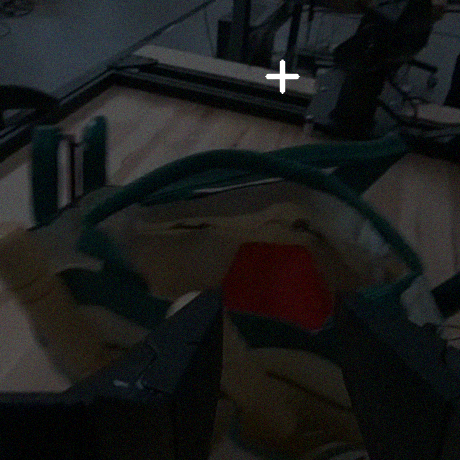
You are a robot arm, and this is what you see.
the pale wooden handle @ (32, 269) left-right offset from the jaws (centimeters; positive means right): -8.4
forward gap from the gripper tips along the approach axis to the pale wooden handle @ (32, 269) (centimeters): 4.2
